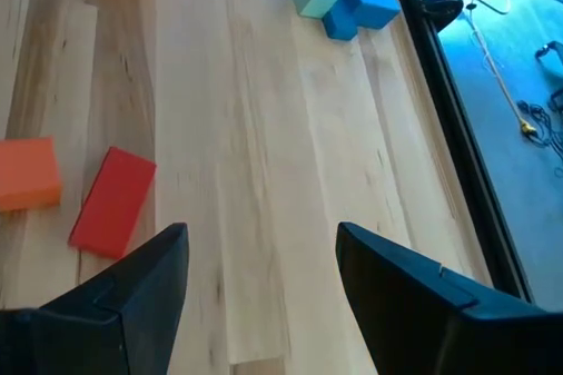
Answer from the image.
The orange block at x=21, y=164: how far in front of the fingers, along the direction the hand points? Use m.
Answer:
approx. 0.074 m
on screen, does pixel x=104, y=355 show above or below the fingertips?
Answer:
below
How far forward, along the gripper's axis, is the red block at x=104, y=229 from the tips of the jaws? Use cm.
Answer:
approx. 7.9 cm
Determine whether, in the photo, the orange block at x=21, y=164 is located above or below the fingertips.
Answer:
above
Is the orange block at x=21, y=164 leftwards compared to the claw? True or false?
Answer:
true
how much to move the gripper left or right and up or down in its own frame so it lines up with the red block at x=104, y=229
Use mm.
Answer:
left 81 mm, down 41 mm
